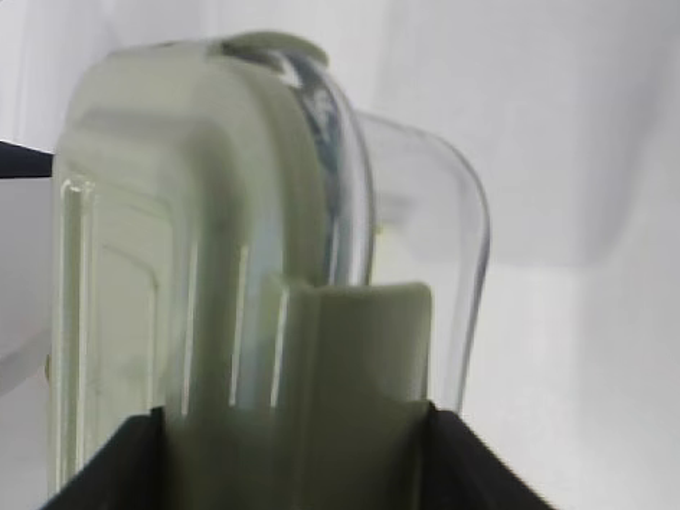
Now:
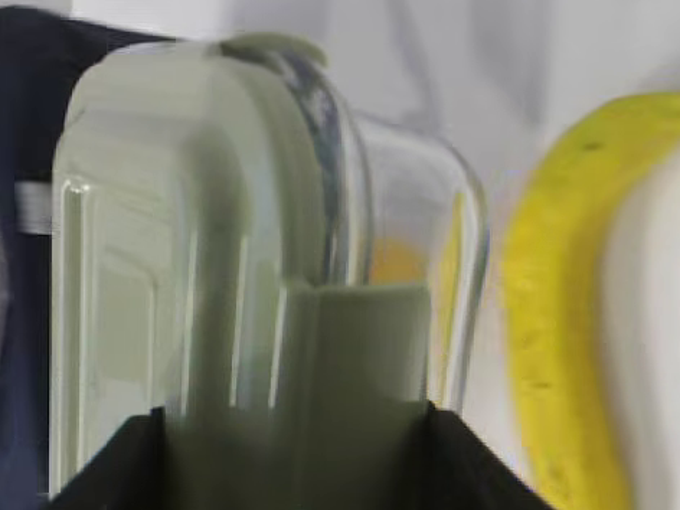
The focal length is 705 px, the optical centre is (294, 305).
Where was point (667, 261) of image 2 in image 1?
hidden
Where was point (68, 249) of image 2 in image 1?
moved
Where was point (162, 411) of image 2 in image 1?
on the gripper
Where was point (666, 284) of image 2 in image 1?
hidden
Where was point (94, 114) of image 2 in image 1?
moved
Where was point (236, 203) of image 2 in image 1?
moved
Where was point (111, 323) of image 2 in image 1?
moved
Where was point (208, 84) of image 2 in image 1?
moved
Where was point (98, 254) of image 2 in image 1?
moved
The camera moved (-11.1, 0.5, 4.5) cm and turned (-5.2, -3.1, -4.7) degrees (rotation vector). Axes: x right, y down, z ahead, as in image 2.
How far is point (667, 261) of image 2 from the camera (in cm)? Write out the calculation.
Match in image 1: hidden, so can't triangulate
Estimated depth ~ 25.6 cm
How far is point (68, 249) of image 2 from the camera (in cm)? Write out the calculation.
Match in image 1: it moved, so can't triangulate
Estimated depth ~ 15.0 cm
